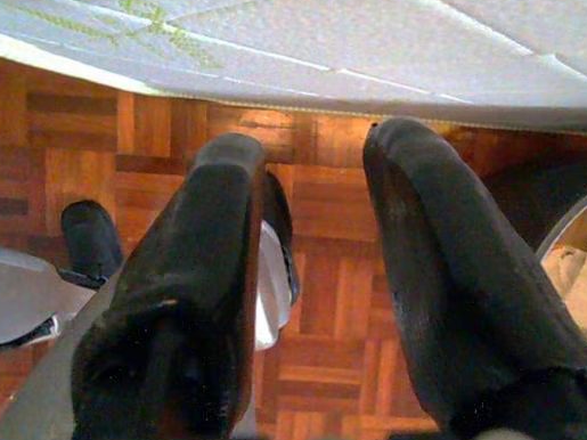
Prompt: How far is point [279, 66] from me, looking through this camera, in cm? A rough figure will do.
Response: Its depth is about 31 centimetres.

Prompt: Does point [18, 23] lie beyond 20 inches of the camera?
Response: no

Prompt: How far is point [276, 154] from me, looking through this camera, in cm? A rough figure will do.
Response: About 66 centimetres.

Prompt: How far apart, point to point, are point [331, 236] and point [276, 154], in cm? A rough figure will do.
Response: I get 15 centimetres.

